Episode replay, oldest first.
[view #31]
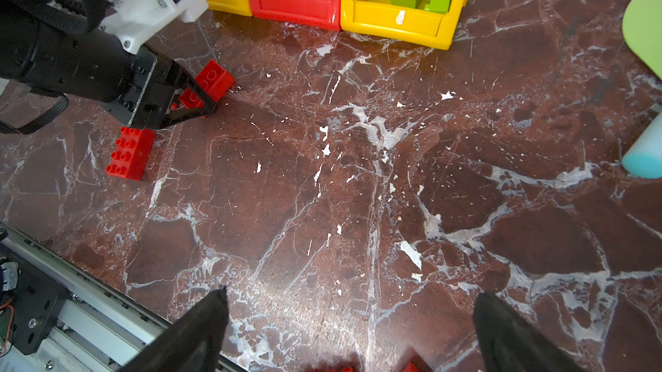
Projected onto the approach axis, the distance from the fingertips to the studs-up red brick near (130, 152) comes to 23 cm.
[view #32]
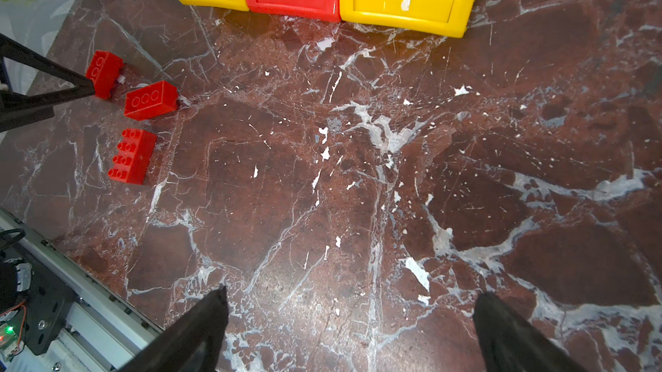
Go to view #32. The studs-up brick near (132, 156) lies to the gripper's left.
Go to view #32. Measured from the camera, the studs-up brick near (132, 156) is 31 cm away.
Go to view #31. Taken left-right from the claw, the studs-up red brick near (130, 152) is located 27 cm to the left.
